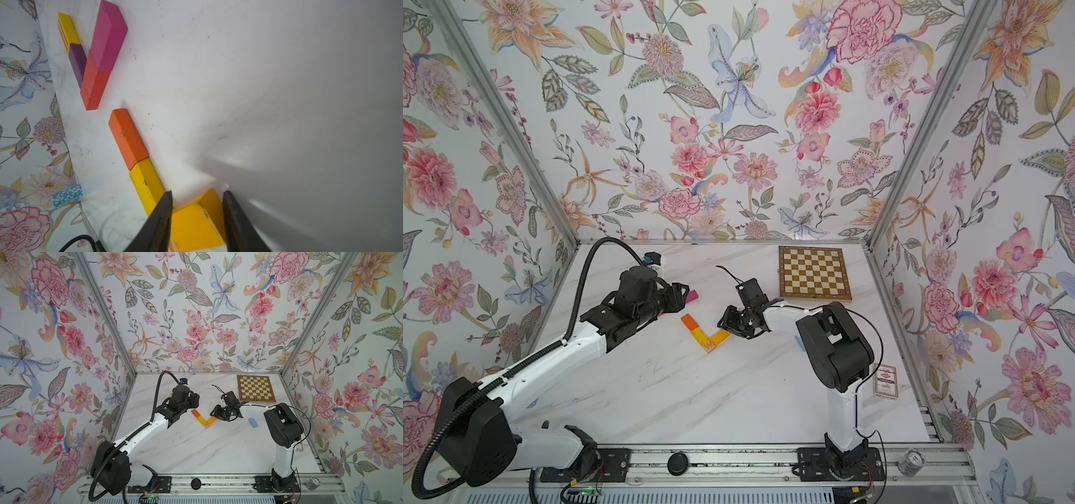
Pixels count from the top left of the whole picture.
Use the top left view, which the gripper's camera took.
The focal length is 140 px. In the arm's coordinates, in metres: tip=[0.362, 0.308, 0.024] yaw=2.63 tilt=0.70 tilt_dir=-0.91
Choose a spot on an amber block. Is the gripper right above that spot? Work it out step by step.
Amber block: at (196, 224)
Where the gripper would land: (197, 201)
Error right in the picture ≈ 0.001 m
Error up in the picture ≈ -0.016 m
Picture right, in the arm's axes = (cos(yaw), sin(yaw)) = (cos(2.63), sin(2.63)) = (-0.872, 0.490)
Picture up, in the arm's axes = (-sin(yaw), cos(yaw)) = (-0.490, -0.872)
Move = error right * picture right + error up * picture up = 0.001 * (-0.872, 0.490) + (-0.016) * (-0.490, -0.872) = (0.007, 0.014) m
Target = tip + move = (0.362, 0.308) + (0.007, 0.014) = (0.369, 0.322) m
Length of the move = sqrt(0.007^2 + 0.014^2) = 0.016 m
Lined up (within 0.02 m)? 0.016 < 0.02, so yes
